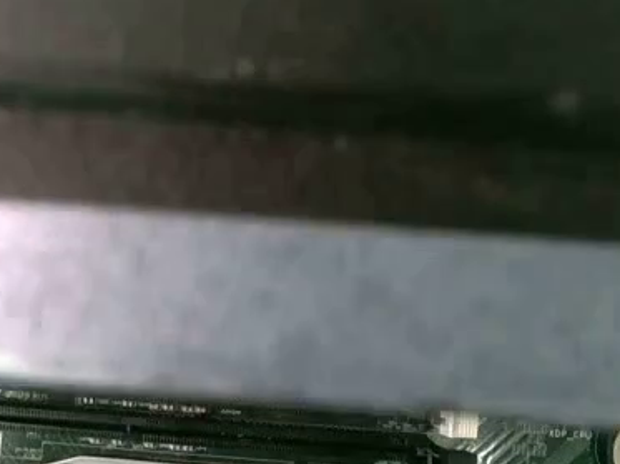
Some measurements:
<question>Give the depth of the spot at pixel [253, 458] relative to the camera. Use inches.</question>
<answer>6.6 in</answer>
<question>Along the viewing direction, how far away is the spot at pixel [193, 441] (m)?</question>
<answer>0.168 m</answer>
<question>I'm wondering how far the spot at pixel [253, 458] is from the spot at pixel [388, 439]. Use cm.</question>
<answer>3.5 cm</answer>
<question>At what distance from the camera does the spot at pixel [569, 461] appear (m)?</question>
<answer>0.181 m</answer>
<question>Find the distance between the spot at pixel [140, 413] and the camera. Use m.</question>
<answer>0.165 m</answer>
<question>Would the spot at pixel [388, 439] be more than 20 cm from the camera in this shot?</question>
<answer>Nope</answer>
